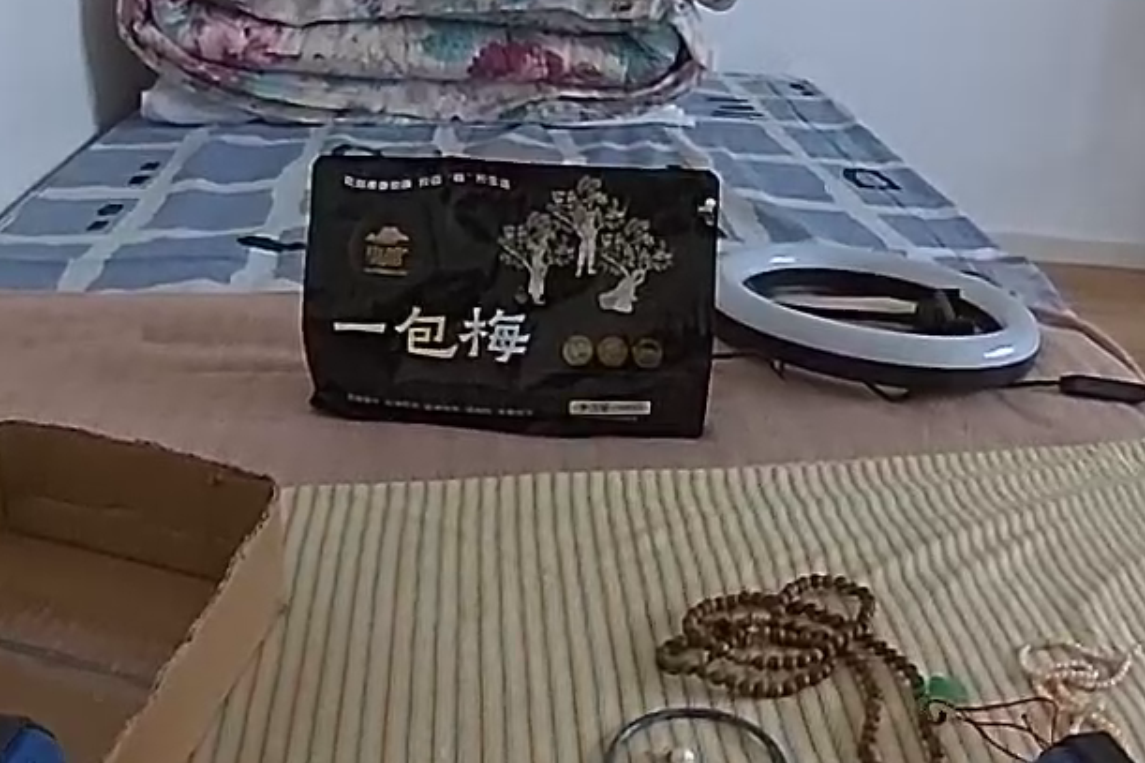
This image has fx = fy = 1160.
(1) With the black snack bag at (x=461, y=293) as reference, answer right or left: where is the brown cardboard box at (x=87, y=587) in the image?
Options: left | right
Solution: left
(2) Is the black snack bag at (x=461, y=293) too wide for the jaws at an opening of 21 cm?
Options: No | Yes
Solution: No
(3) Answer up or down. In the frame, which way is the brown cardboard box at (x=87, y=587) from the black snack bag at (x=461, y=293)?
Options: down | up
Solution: down
